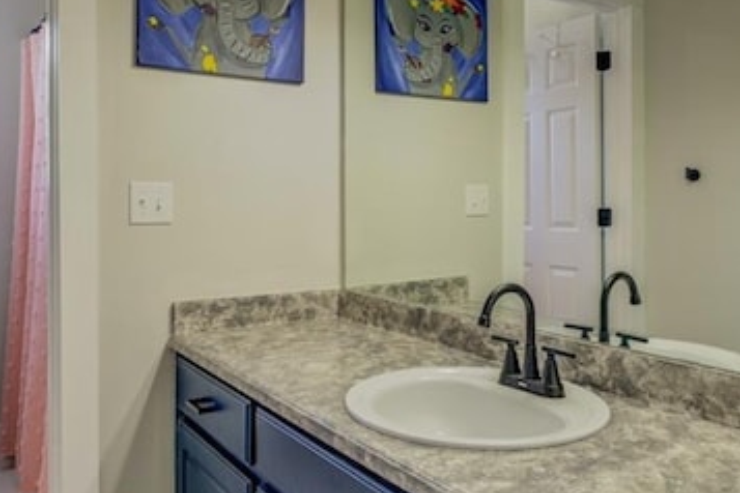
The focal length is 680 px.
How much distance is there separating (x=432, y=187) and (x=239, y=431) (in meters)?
0.89

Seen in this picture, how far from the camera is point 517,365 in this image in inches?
53.3

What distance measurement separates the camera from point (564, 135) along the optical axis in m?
1.49

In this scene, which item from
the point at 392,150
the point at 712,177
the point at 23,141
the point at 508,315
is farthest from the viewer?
the point at 23,141

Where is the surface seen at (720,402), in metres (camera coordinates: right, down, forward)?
(0.58, 0.26, 1.11)

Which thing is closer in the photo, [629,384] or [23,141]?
[629,384]

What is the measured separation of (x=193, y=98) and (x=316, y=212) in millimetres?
491

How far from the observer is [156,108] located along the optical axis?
179 centimetres

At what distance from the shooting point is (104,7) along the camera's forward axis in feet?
5.63

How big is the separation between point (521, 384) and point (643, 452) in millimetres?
348

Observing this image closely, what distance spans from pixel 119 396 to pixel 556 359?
113cm

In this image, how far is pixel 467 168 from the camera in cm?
182

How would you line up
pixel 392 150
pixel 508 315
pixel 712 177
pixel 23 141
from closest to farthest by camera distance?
pixel 712 177 < pixel 508 315 < pixel 392 150 < pixel 23 141

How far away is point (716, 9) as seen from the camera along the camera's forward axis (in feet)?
3.91

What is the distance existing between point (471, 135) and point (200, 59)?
30.0 inches

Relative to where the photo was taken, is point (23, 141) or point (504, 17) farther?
point (23, 141)

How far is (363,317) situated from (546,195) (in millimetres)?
708

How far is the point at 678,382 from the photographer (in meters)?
1.17

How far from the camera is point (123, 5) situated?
1.74 metres

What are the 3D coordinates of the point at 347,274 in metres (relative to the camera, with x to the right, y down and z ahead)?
(-0.07, 0.09, 2.11)

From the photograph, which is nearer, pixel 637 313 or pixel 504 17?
pixel 637 313

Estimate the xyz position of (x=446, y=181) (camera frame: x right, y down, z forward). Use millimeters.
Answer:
(215, -183, 1901)

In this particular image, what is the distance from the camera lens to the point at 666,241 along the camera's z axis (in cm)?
128
